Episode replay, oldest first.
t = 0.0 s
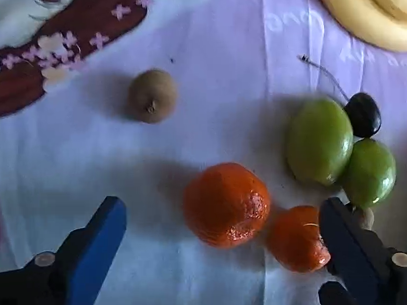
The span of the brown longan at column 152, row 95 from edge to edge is 2.4 cm.
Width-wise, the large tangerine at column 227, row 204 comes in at 4.0 cm.
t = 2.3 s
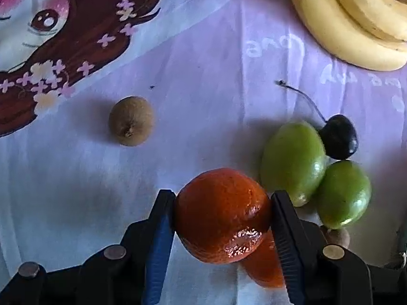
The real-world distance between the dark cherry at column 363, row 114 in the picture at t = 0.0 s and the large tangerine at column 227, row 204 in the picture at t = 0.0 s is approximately 11.2 cm.
